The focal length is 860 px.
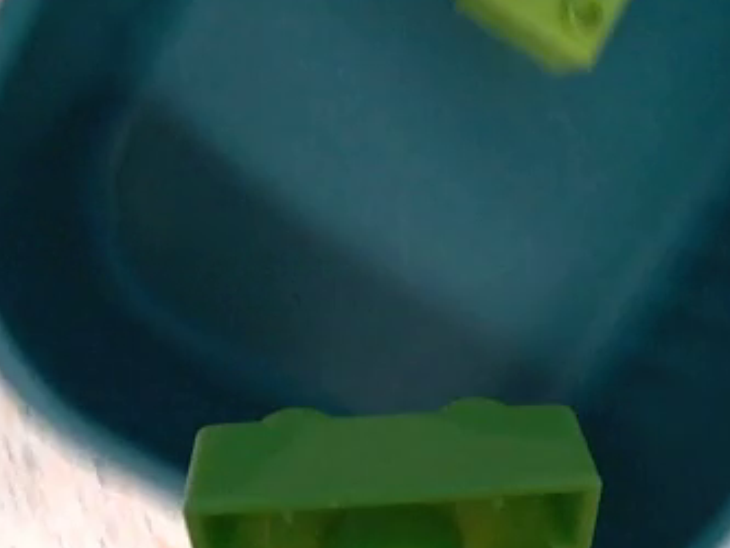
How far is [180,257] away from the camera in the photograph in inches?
7.91

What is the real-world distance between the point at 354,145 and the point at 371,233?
21 millimetres

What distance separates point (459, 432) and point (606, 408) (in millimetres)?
151

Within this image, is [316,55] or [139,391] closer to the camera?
[139,391]

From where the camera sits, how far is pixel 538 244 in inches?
8.55

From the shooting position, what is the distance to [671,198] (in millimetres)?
222

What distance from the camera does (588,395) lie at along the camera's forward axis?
0.22 m

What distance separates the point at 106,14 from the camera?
164mm

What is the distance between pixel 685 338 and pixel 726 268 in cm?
2.0

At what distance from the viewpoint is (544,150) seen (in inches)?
8.45

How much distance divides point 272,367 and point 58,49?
90 millimetres

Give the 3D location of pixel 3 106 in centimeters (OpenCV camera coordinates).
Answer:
(-5.7, -2.6, 13.8)

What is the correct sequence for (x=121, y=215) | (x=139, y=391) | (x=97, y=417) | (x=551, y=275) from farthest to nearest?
1. (x=551, y=275)
2. (x=121, y=215)
3. (x=139, y=391)
4. (x=97, y=417)

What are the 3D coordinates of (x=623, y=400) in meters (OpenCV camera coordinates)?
(0.065, 0.032, 0.211)

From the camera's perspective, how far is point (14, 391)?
13.9 cm

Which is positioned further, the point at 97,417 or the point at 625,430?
the point at 625,430

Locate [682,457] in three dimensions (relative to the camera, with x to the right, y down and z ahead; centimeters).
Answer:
(7.1, 4.1, 18.4)

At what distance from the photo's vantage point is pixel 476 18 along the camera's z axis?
0.20 m

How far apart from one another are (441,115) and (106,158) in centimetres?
7.8

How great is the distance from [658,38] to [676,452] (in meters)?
0.10

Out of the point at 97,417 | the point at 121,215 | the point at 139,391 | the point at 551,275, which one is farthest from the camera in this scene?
the point at 551,275

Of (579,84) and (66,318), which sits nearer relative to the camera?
(66,318)

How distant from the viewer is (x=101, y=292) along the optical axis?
19.1 centimetres
